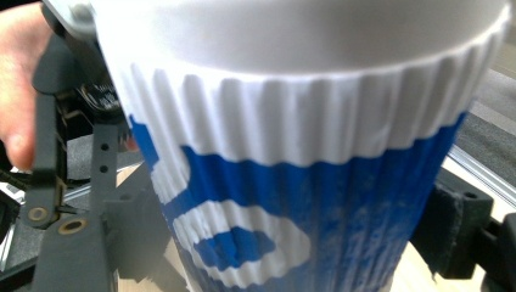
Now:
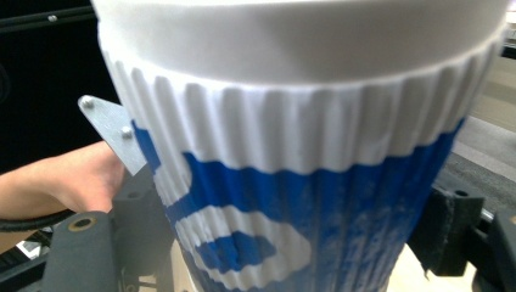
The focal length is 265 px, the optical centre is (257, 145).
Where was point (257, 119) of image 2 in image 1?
moved
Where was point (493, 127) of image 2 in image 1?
[493, 74]
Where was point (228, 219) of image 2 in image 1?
moved
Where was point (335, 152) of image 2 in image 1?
moved
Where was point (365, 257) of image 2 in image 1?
on the gripper
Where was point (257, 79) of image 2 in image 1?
moved
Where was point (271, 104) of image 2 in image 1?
moved
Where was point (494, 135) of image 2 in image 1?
[492, 83]
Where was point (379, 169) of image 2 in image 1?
on the gripper
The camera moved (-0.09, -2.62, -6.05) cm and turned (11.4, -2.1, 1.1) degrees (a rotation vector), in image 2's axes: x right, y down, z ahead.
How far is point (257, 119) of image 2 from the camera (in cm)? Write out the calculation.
Match in image 1: it moved, so can't triangulate
Depth by eye ≈ 4.3 cm
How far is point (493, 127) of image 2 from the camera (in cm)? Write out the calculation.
Match in image 1: (493, 74)
Lens distortion: small
With the camera's turn undone = (493, 74) rotated by (-11.4, 2.1, -1.1) degrees = (501, 122)
Shift in x = 501 - 493 = 8 px, too small to triangulate
Depth by eye ≈ 181.1 cm
